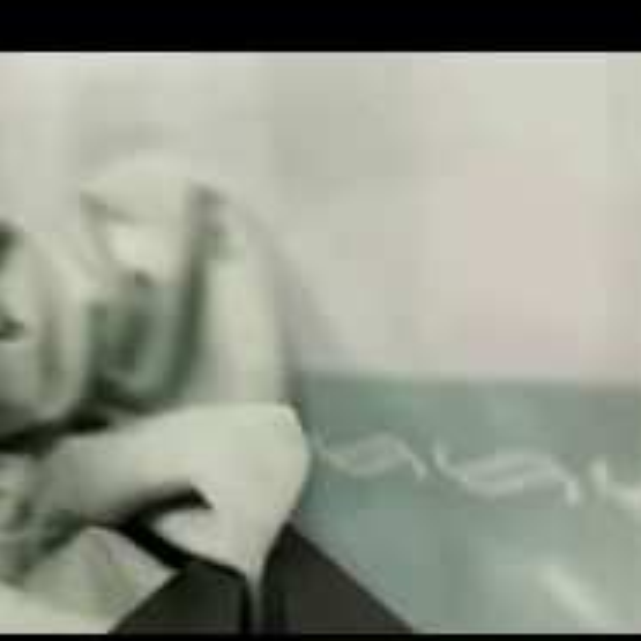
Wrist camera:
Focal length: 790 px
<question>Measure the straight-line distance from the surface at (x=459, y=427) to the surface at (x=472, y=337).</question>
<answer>20 millimetres</answer>
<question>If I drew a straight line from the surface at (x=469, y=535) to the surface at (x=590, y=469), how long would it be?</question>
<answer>30 millimetres</answer>
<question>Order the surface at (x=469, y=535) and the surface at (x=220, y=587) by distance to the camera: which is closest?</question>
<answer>the surface at (x=220, y=587)</answer>
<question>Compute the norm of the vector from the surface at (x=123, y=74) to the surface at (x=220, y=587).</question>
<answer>145 millimetres</answer>
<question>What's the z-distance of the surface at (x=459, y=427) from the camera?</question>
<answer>168 millimetres</answer>
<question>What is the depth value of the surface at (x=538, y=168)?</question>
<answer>149 millimetres</answer>
